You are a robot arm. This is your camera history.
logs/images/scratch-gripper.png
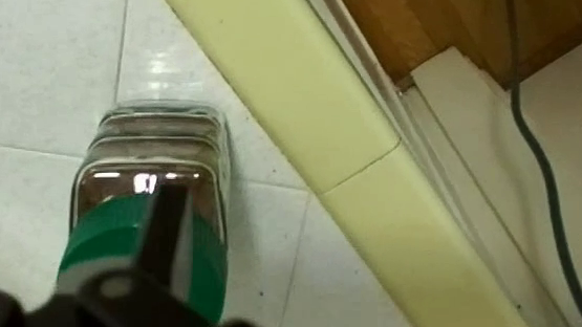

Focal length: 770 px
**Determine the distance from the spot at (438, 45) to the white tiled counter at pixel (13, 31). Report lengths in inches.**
39.9 inches.

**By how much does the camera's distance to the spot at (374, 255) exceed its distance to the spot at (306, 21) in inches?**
2.3 inches.

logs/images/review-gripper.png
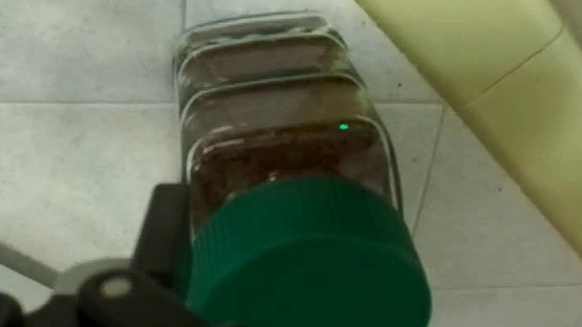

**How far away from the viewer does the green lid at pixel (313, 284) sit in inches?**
7.8 inches.

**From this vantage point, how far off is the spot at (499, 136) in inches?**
12.8 inches.

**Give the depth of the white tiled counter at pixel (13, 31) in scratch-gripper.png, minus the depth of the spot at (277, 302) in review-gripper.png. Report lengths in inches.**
6.3 inches.

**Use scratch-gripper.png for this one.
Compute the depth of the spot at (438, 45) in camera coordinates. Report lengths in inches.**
50.8 inches.

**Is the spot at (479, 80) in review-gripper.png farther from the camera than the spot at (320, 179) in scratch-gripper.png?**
No.

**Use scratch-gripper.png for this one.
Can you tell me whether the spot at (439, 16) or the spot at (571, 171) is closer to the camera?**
The spot at (571, 171).

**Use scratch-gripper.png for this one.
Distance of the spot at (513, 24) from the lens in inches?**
50.5 inches.

